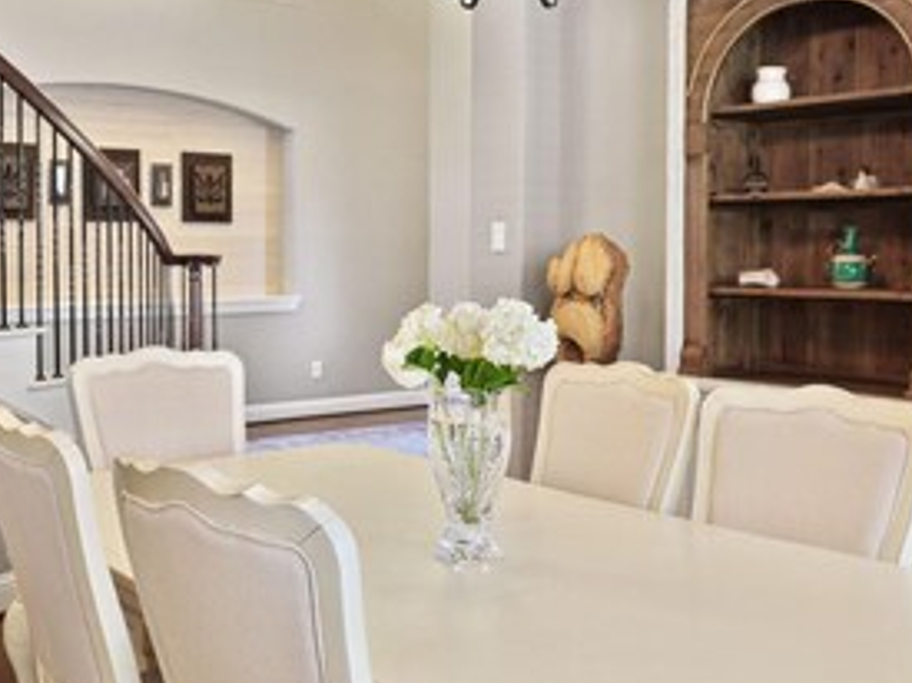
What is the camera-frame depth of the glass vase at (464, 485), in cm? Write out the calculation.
Opposite edges: (468, 392), (474, 563)
True span across the line of sight ≈ 30.6 cm
Apparent span = √((474 − 468)² + (563 − 392)²) = 171 px
Focal length ≈ 1150 px
Distance from the camera = focal length × true span / apparent span = 1150 × 30.6 / 171 = 205.8 cm
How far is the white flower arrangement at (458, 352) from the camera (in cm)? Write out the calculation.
Opposite edges: (381, 353), (559, 342)
True span across the line of sight ≈ 31.4 cm
Apparent span = √((559 − 381)² + (353 − 342)²) = 178 px
Distance from the camera = focal length × true span / apparent span = 1150 × 31.4 / 178 = 202.9 cm
